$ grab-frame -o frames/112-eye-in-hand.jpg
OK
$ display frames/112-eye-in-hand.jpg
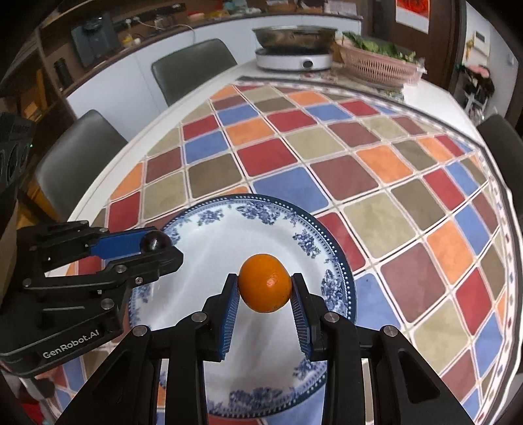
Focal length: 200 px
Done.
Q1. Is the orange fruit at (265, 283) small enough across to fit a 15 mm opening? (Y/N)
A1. N

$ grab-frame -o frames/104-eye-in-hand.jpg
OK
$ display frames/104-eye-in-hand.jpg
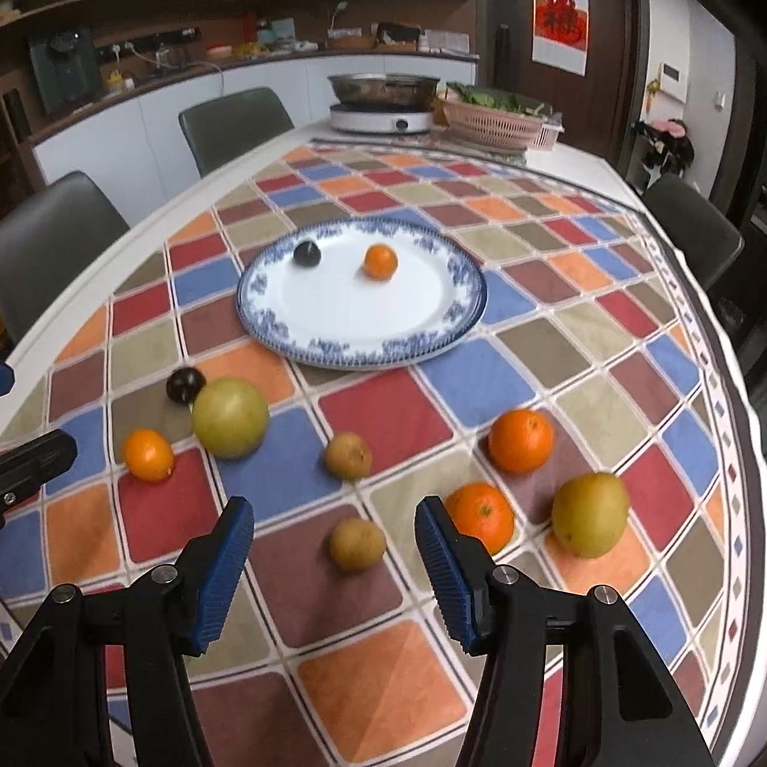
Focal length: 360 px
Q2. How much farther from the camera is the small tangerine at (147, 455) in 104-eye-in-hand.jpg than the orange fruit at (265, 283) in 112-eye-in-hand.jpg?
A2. 99 mm

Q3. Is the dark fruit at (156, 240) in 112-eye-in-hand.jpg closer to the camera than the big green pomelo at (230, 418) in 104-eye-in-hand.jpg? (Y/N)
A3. Y

